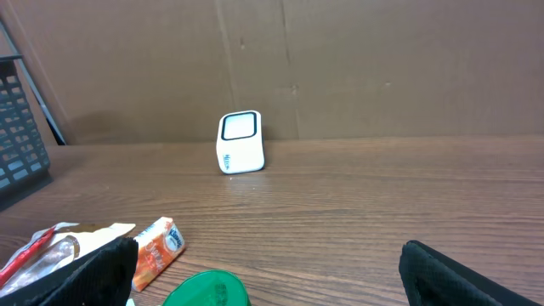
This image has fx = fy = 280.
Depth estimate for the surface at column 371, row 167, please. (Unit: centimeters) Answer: 48.8
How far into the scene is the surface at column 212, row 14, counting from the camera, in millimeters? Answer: 588
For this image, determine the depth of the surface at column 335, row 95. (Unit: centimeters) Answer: 58.2
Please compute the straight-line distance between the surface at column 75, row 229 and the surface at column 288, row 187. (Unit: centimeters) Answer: 34.5
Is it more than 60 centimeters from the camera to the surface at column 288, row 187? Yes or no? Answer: no
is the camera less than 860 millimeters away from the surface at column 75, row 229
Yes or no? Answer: yes
